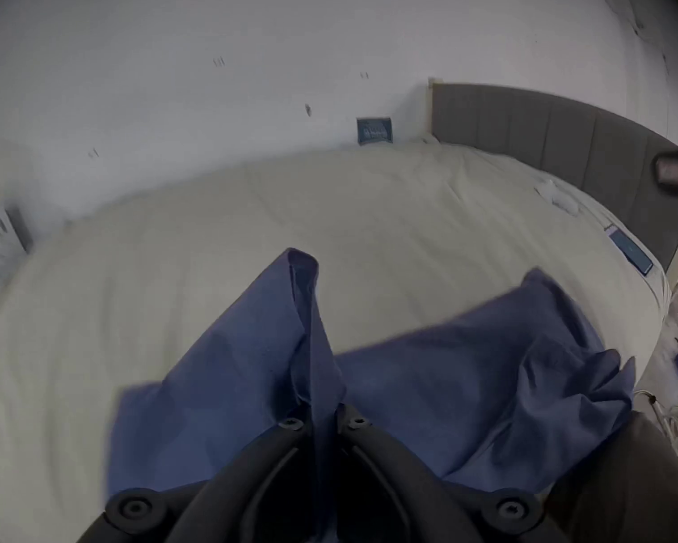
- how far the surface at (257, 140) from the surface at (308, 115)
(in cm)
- approx. 24.5 centimetres
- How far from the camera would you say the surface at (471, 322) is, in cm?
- approx. 21.1 centimetres
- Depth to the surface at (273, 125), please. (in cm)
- approx. 96.2 centimetres
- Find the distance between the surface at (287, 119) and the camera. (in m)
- approx. 0.964 metres
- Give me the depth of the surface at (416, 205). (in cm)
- approx. 43.0 centimetres
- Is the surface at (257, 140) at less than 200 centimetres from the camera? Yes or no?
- yes
